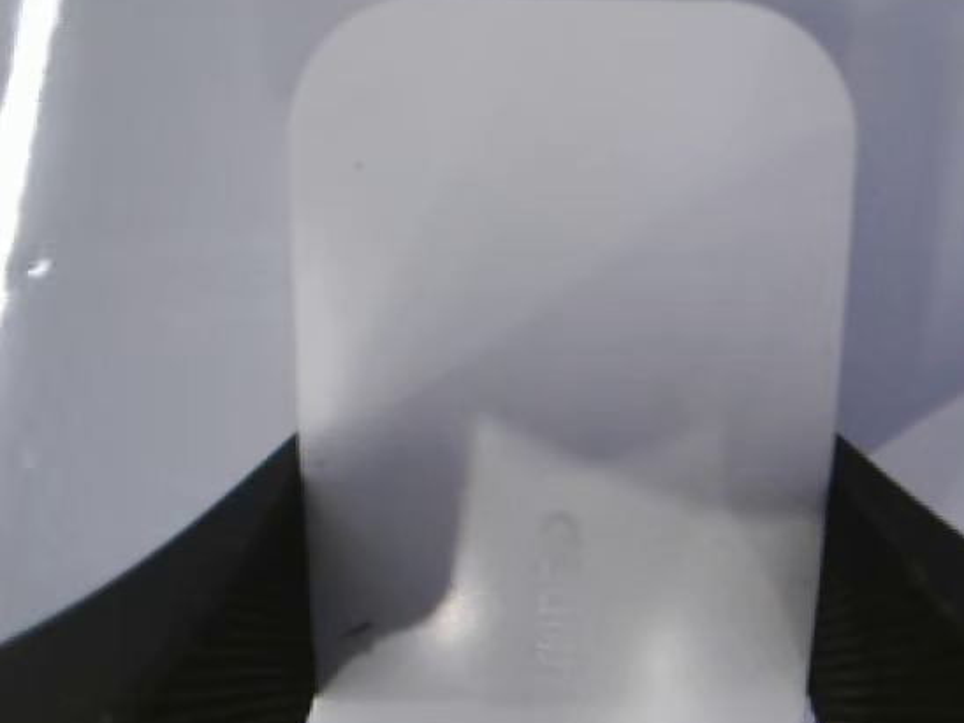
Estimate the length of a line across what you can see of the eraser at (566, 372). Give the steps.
Real size: about 6.1 cm
Opposite edges: (296, 372), (838, 372)
Size in the image = 838 - 296 = 542 px
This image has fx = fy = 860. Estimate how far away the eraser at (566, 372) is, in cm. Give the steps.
Depth = focal length * real size / size in the image = 860 * 6.1 / 542 = 9.7 cm
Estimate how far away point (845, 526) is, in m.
0.094
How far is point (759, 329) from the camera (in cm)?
9.5
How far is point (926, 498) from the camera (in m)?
0.139
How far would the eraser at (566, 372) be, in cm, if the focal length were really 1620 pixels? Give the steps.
Depth = focal length * real size / size in the image = 1620 * 6.1 / 542 = 18.2 cm
